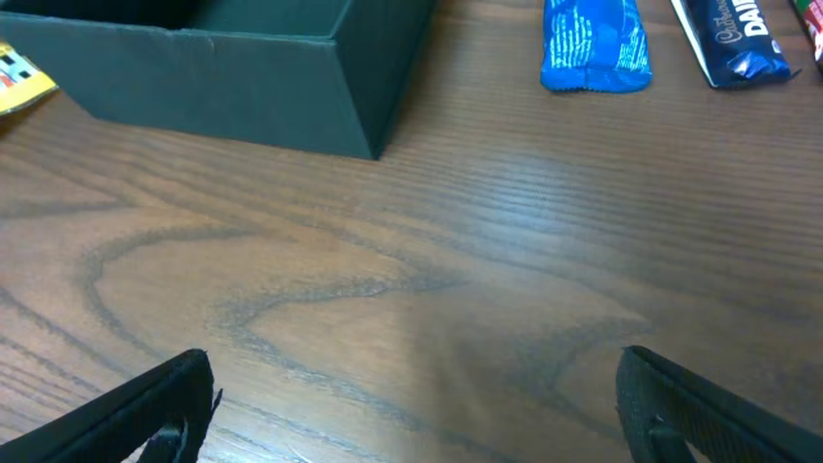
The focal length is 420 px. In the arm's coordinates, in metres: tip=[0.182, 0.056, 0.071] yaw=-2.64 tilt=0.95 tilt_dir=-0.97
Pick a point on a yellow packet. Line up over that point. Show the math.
Yellow packet: pixel (27, 84)
Going straight down, the gripper lands at: (436, 419)
Error right in the image ≈ -0.284 m
Error up in the image ≈ 0.218 m
Image right, in the arm's axes = (cos(yaw), sin(yaw)) = (cos(-2.64), sin(-2.64)) = (-0.877, -0.481)
Image up, in the arm's axes = (-sin(yaw), cos(yaw)) = (0.481, -0.877)
Move = error right · image right + error up · image up = -0.284 · (-0.877, -0.481) + 0.218 · (0.481, -0.877) = (0.354, -0.055) m
Target = tip + move = (0.182, 0.056) + (0.354, -0.055) = (0.536, 0.001) m
Distance to move = √(0.354² + (-0.055)²) = 0.358 m
Lined up before the move (within 0.02 m)? 0.358 ≥ 0.02, so no
